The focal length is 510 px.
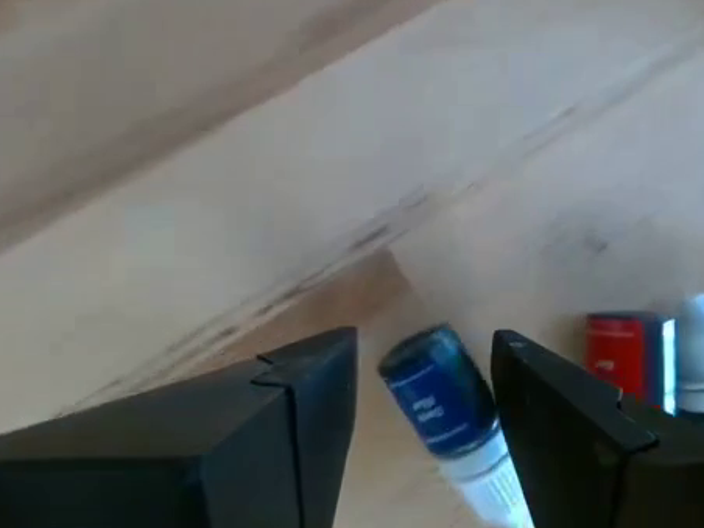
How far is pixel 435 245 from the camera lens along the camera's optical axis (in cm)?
12.1

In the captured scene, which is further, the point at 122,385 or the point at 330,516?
the point at 122,385

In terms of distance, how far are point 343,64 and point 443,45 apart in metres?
0.025

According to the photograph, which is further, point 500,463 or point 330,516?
point 500,463

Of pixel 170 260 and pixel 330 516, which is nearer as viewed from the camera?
pixel 330 516

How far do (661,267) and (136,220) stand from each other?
128 mm

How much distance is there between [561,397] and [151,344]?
0.089 meters

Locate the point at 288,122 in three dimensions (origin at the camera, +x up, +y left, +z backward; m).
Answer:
(0.034, 0.015, -0.122)

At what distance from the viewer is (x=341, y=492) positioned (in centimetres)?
11.8

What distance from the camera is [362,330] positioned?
120mm

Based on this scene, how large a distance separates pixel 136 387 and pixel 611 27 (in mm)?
146

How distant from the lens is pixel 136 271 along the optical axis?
11.9cm

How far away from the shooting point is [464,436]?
10.2 cm

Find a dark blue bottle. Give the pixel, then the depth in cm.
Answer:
(435,394), 10.2 cm

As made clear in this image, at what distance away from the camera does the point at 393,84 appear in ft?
0.403

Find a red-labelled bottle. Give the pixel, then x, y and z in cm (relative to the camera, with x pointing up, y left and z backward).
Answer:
[631, 355], at (-2.0, -6.1, -10.7)

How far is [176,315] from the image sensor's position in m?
0.119

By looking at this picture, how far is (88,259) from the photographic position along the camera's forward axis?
11.9 cm

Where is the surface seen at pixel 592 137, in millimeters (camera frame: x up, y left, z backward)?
(32, -61, -124)
